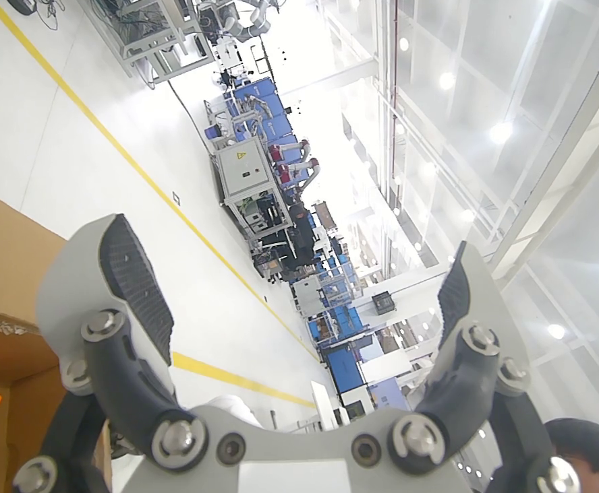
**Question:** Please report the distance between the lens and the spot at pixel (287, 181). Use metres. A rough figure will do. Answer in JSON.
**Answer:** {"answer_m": 5.15}

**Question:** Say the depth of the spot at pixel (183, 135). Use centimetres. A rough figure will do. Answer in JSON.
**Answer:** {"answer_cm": 426}

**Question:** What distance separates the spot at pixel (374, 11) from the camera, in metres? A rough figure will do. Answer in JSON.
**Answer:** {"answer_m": 6.01}

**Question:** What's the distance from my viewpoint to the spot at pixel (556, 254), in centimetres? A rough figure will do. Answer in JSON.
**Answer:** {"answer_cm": 468}

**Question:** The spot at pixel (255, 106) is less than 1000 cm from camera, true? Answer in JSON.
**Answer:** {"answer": true}

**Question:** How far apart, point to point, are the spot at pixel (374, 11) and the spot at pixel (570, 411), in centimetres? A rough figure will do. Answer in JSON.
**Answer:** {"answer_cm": 844}

